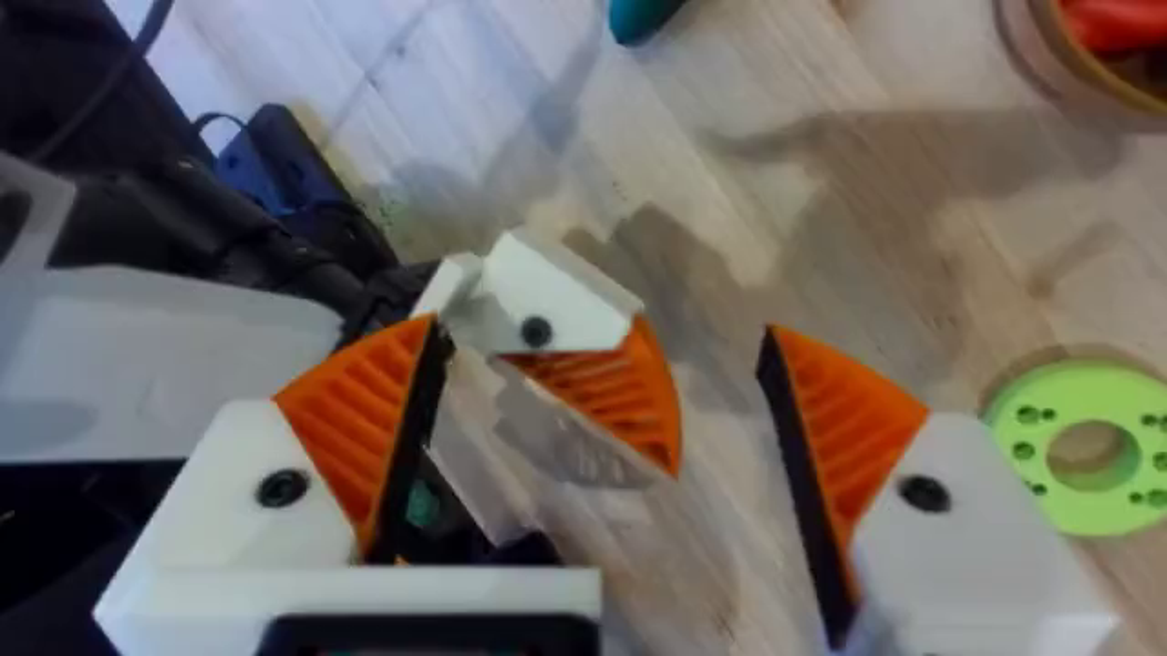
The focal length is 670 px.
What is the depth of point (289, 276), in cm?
24.0
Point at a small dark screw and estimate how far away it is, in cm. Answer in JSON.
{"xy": [281, 489], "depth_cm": 12.1}
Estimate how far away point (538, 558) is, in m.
0.43
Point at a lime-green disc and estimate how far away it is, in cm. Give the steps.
Pixel: (1076, 392)
Opposite edges: (1075, 361), (1075, 534)
Span in the image = 534 - 361 = 173 px
True span ~ 8.8 cm
Distance = focal length * true span / span in the image = 670 * 8.8 / 173 = 34.1 cm
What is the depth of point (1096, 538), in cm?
34.3
